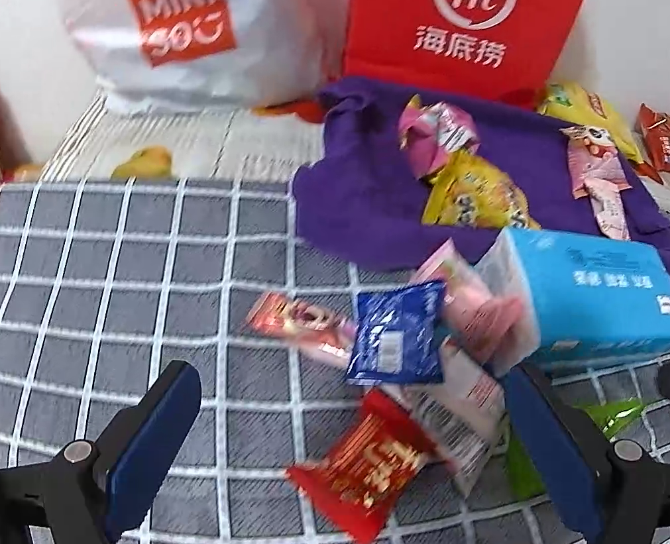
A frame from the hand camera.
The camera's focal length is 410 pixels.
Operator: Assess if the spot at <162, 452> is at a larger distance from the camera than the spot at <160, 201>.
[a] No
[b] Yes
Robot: a
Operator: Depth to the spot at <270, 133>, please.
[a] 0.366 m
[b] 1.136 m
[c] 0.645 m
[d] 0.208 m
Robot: a
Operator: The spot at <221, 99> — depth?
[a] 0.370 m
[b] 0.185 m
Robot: a
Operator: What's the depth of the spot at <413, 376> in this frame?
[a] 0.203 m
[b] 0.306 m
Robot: a
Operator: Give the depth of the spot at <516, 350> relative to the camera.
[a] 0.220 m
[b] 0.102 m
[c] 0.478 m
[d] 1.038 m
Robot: a
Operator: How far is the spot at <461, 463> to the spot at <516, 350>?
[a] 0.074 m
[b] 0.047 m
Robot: a
